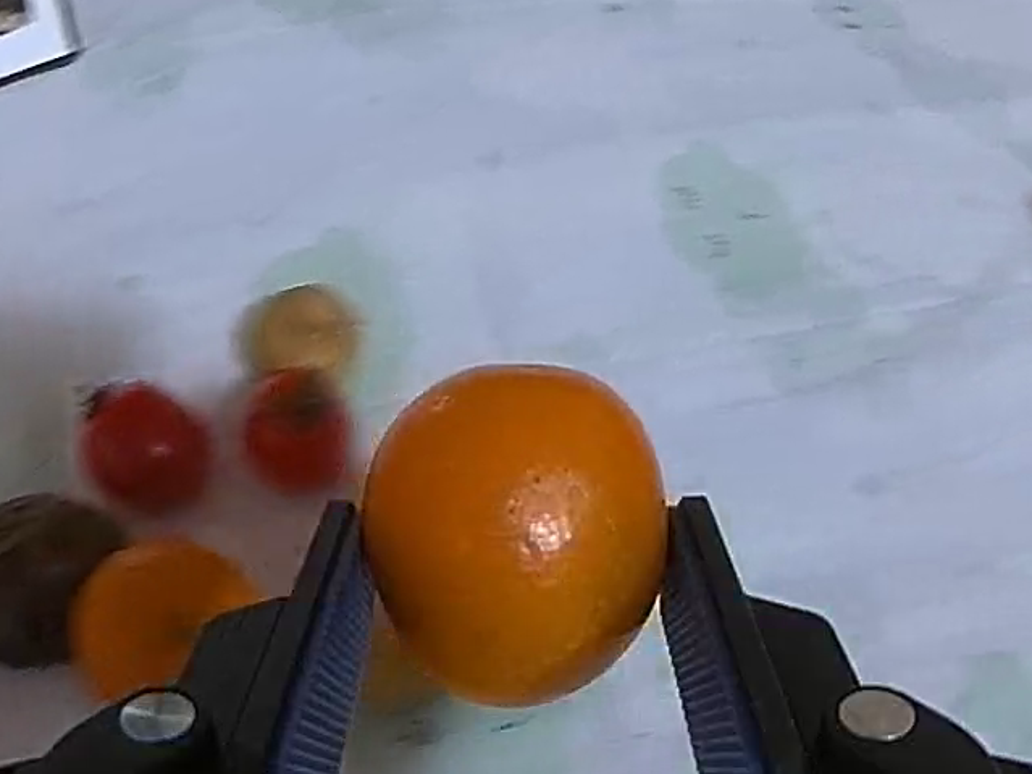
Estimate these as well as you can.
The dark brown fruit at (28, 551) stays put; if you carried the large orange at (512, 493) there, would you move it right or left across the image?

left

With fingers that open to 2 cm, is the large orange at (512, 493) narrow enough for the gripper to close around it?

no

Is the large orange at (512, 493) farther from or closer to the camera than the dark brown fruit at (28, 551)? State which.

closer

